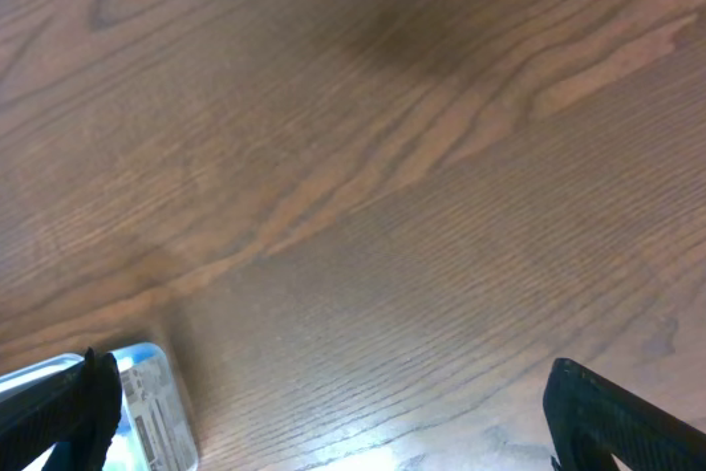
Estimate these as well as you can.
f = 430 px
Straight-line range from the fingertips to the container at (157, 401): 11.0 in.
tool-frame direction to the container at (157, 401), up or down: Down.
